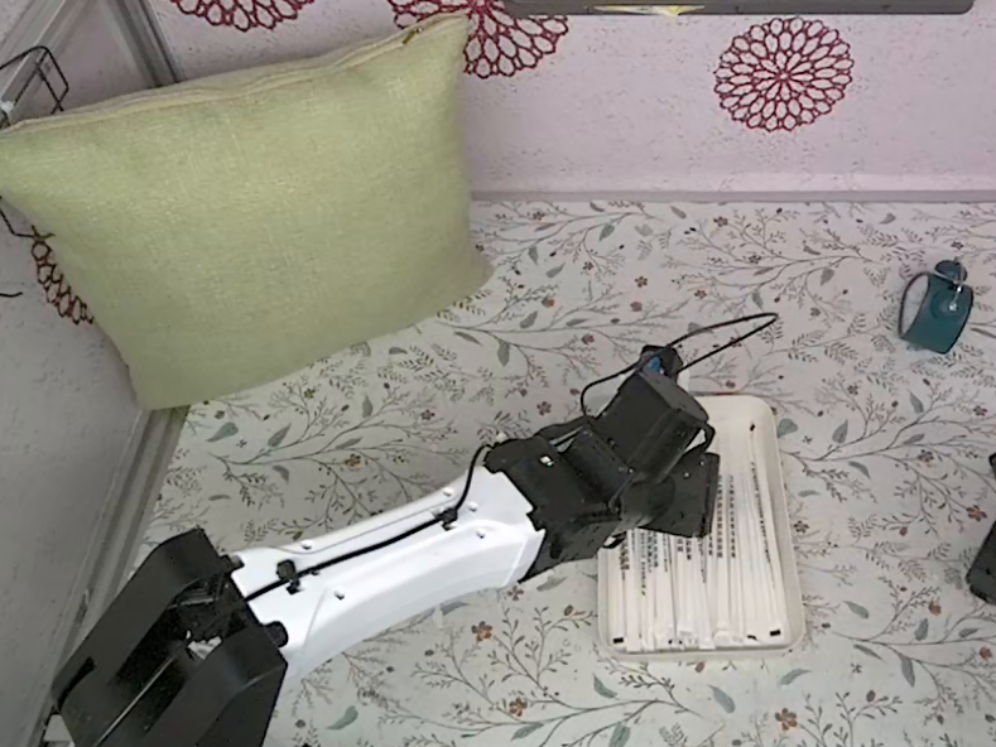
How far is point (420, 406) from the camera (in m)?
1.041
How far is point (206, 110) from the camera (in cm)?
80.2
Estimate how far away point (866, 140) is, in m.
1.232
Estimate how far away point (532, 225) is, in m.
1.216
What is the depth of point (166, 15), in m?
1.071
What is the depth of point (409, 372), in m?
1.070
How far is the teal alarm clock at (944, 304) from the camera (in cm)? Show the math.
Endpoints: (931, 348), (958, 260)
Physical span ≈ 10.3 cm
Apparent span = √((958 − 931)² + (348 − 260)²) = 92 px
Focal length ≈ 940 px
Depth = focal length × physical span / apparent span = 940 × 10.3 / 92 = 105.2 cm
